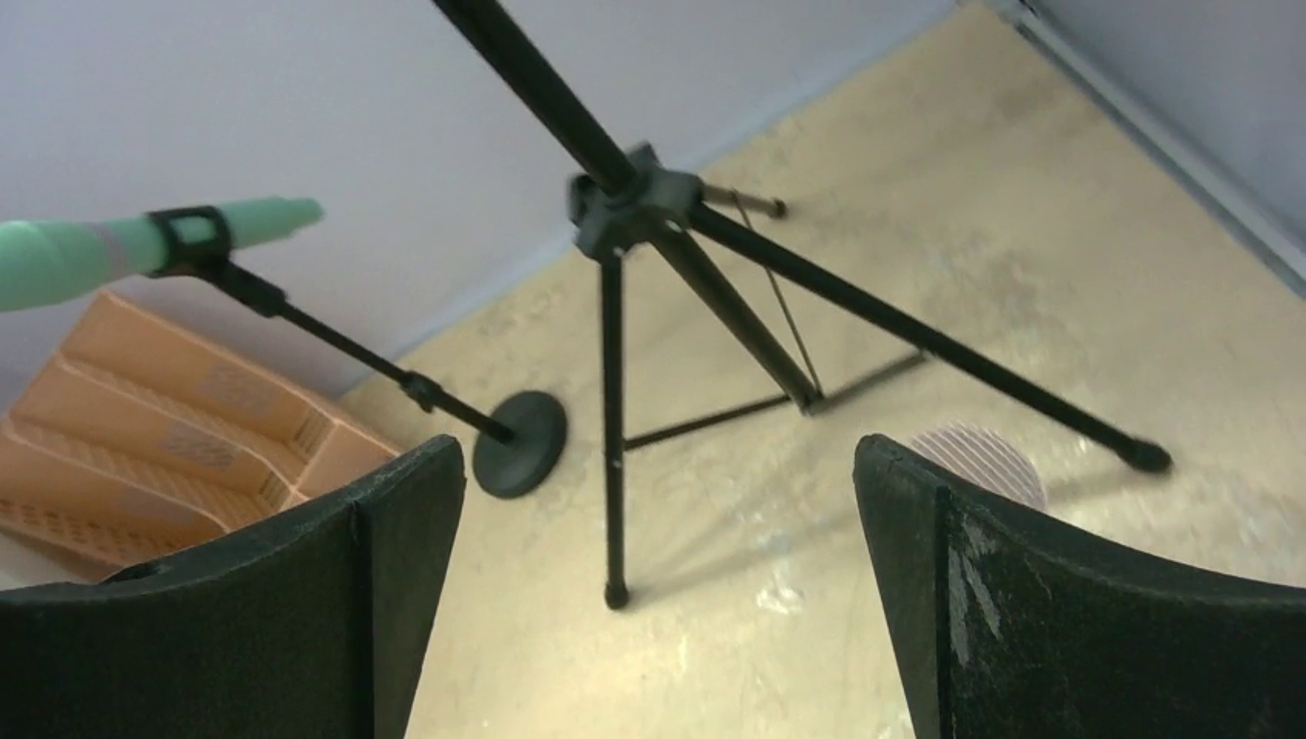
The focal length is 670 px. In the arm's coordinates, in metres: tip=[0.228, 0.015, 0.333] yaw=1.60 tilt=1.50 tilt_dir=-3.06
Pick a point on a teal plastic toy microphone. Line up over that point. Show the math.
Teal plastic toy microphone: pixel (65, 257)
Where the gripper would land: (964, 673)
Gap right in the picture ≈ -0.331 m
Gap up in the picture ≈ 0.175 m
Picture right, in the arm's axes = (cos(yaw), sin(yaw)) = (cos(1.60), sin(1.60)) = (-0.029, 1.000)
Picture up, in the arm's axes = (-sin(yaw), cos(yaw)) = (-1.000, -0.029)
Move = gap right × picture right + gap up × picture up = -0.331 × (-0.029, 1.000) + 0.175 × (-1.000, -0.029) = (-0.165, -0.336) m
Target = tip + move = (0.228, 0.015) + (-0.165, -0.336) = (0.063, -0.321) m
Distance to move = √((-0.165)² + (-0.336)²) = 0.374 m
Lined up already (within 0.02 m)? 0.374 ≥ 0.02, so no
